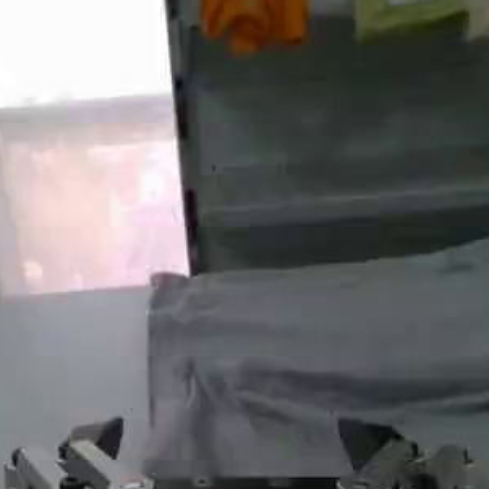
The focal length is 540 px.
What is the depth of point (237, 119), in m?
1.332
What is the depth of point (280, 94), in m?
1.315
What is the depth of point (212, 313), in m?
0.435
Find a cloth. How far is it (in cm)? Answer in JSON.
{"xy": [259, 18], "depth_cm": 90.0}
